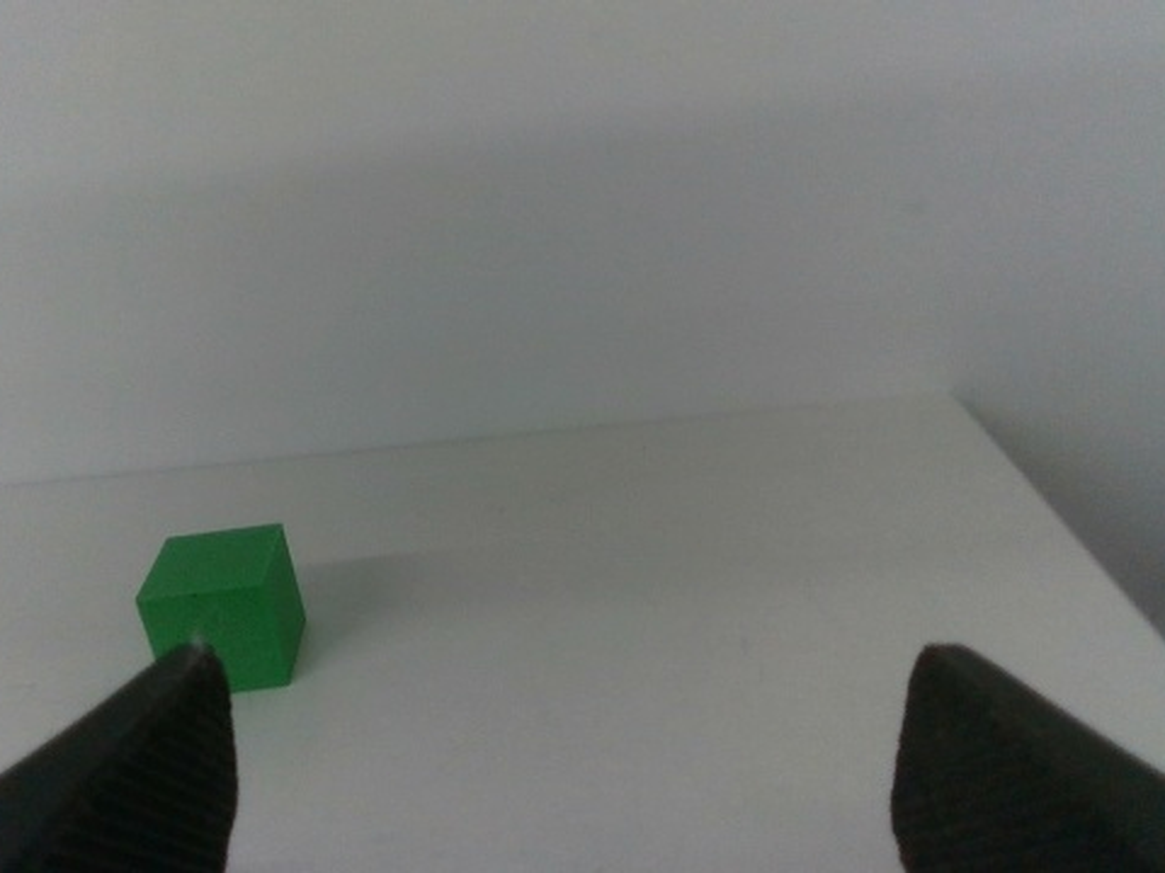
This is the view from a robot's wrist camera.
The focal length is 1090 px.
How far should the jaws open to grab the green cube in inches? Digits only.
=> 2.6
